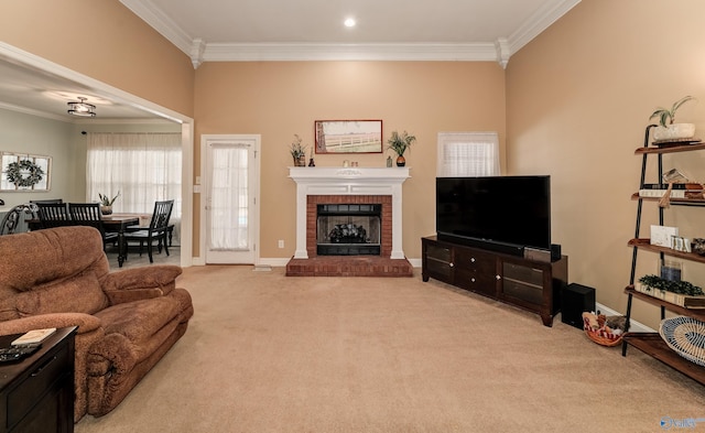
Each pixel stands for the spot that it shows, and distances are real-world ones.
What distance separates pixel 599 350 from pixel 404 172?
3.11 m

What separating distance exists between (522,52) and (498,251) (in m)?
3.03

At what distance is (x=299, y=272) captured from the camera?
4.43m

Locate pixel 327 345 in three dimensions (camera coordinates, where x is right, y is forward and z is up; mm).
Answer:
(-201, 2486, -1045)

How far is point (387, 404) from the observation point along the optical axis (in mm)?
1803

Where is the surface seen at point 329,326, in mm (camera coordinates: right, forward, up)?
(-209, 2832, -1017)

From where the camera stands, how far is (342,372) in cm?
211

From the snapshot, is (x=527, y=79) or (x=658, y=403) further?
(x=527, y=79)

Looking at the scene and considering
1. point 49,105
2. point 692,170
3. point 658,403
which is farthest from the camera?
point 49,105

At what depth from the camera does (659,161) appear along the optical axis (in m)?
2.32

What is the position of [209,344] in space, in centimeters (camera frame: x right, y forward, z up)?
(-116, 249, -104)

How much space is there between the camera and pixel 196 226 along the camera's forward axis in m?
5.02

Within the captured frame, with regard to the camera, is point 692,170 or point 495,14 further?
point 495,14

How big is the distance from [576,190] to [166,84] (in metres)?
5.38

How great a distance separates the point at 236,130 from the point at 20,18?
8.73 feet

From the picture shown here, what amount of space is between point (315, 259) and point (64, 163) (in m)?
6.52

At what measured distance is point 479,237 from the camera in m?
3.71

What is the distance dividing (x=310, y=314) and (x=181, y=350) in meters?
1.16

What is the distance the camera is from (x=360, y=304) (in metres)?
3.37

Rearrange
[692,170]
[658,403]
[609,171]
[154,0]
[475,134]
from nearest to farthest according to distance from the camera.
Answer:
[658,403], [692,170], [609,171], [154,0], [475,134]

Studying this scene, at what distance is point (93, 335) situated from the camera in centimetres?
165

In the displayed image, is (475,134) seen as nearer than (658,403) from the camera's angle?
No

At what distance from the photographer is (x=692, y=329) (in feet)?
7.00
